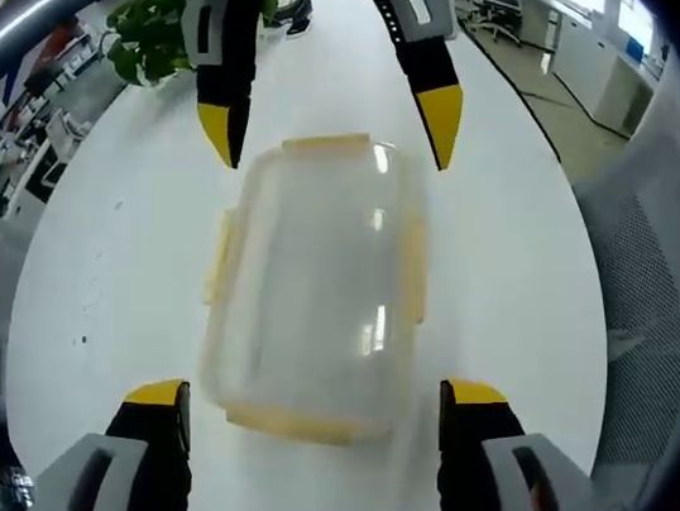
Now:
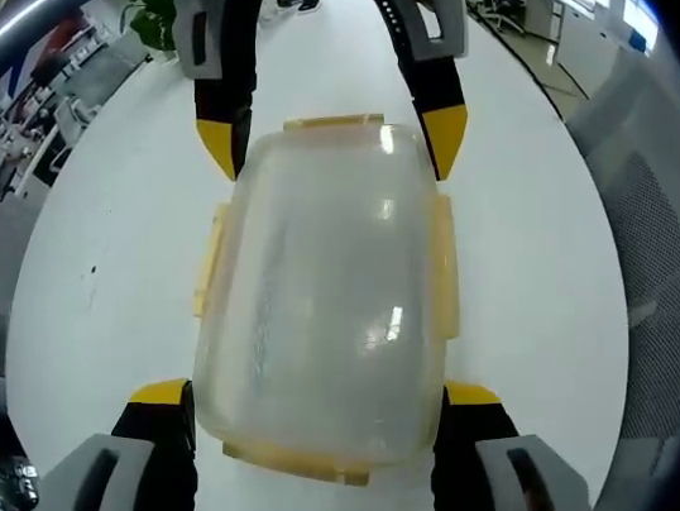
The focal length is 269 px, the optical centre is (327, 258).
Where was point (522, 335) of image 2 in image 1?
hidden
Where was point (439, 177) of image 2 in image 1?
moved
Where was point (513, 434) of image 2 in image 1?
on the gripper
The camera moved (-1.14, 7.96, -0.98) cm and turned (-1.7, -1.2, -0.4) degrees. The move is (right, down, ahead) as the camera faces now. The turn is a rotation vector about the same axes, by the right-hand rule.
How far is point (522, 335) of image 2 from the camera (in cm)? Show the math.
Match in image 1: hidden, so can't triangulate
Depth: about 14.2 cm
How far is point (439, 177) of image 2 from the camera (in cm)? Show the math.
Match in image 1: it moved, so can't triangulate
Depth: about 12.6 cm
